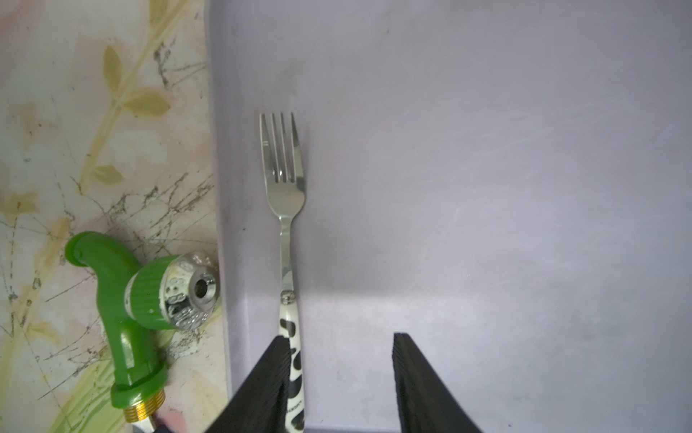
Input: How much reach is still needed along the approach axis to get level with the cow-patterned fork seen at (284, 181), in inches? Number only.
Output: 2.8
Input: Where does the cow-patterned fork seen at (284, 181) sit, left or right, with respect to the gripper?
Output: left
Input: how about the cow-patterned fork seen at (284, 181), up or down from the gripper's centerline in the gripper cam?
Output: up
